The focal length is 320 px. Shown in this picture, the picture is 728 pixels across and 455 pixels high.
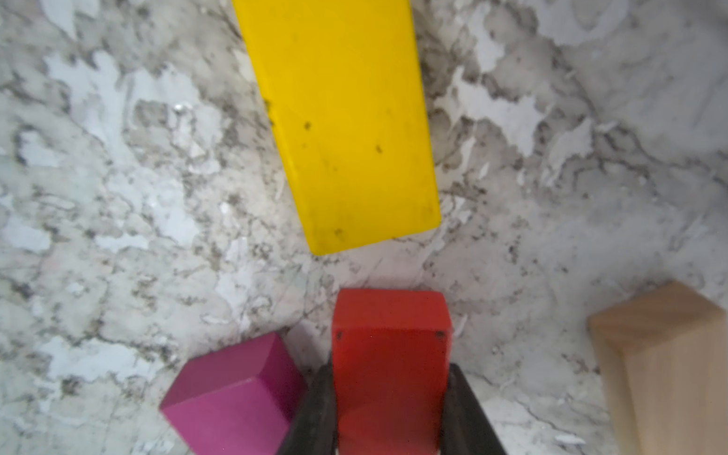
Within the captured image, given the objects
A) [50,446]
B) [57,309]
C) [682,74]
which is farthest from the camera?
[50,446]

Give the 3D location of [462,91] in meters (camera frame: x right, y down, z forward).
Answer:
(0.023, -0.030, 0.070)

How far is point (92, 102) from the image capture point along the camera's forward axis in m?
0.071

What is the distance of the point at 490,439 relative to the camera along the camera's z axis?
0.069 m

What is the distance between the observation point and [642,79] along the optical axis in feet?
0.228

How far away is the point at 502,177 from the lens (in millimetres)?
78

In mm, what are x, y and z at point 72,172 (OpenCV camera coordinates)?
(-68, -12, 77)

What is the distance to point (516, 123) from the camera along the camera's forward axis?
2.88 inches

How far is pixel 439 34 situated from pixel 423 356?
0.070m

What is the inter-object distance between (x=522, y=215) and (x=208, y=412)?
0.317 feet

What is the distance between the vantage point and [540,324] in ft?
0.317

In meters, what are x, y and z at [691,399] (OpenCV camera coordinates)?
(0.097, 0.047, 0.091)

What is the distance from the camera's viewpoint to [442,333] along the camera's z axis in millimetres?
76

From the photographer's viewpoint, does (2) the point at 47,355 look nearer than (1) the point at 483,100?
No

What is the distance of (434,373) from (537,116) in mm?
64

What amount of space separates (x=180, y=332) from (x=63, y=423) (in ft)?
0.172

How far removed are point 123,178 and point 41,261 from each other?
0.033m

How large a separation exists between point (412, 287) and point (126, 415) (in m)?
0.099

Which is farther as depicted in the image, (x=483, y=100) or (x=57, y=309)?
(x=57, y=309)

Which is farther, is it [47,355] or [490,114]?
[47,355]

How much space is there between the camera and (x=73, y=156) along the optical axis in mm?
76

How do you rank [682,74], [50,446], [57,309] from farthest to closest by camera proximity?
[50,446] → [57,309] → [682,74]

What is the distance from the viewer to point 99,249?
0.085 m
